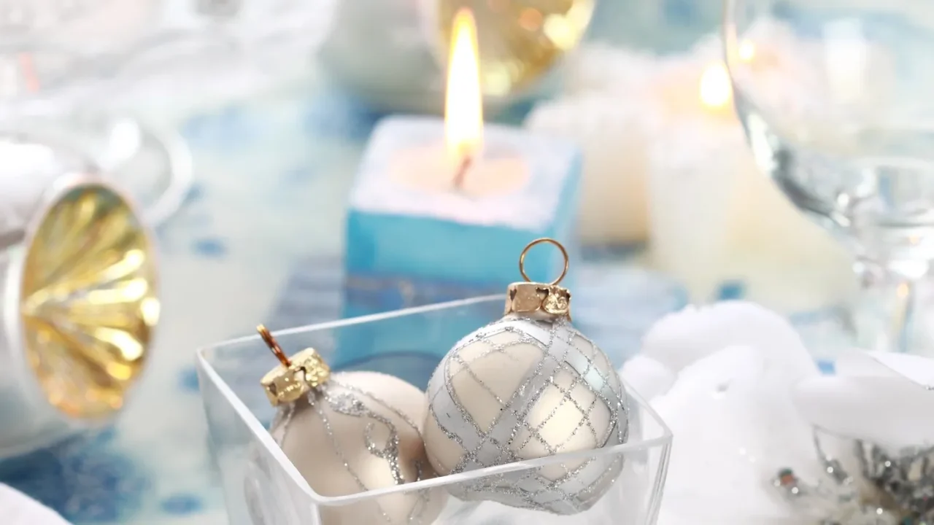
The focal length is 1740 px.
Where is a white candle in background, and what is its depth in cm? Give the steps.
Position in the image: (733, 213)
Opposite edges: (668, 105), (803, 308)
Span in pixels = √((803 − 668)² + (308 − 105)²) = 244 px
True span ≈ 7.5 cm
Depth = focal length × true span ÷ span in pixels = 1740 × 7.5 ÷ 244 = 53.5 cm
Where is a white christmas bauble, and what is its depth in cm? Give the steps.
Position in the image: (527, 414)
Opposite edges: (434, 372), (621, 457)
Span in pixels = √((621 − 434)² + (457 − 372)²) = 205 px
True span ≈ 4.1 cm
Depth = focal length × true span ÷ span in pixels = 1740 × 4.1 ÷ 205 = 34.8 cm
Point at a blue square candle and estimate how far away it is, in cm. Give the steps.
Position in the image: (461, 214)
Opposite edges: (347, 222), (577, 195)
Span in pixels = √((577 − 347)² + (222 − 195)²) = 232 px
True span ≈ 6.7 cm
Depth = focal length × true span ÷ span in pixels = 1740 × 6.7 ÷ 232 = 50.2 cm
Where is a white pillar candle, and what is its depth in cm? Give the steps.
Position in the image: (607, 138)
Opposite edges: (600, 45), (614, 243)
Span in pixels = √((614 − 600)² + (243 − 45)²) = 198 px
True span ≈ 6.3 cm
Depth = focal length × true span ÷ span in pixels = 1740 × 6.3 ÷ 198 = 55.4 cm
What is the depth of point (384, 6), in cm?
60.1
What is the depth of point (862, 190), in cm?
45.3
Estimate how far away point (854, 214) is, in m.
0.453
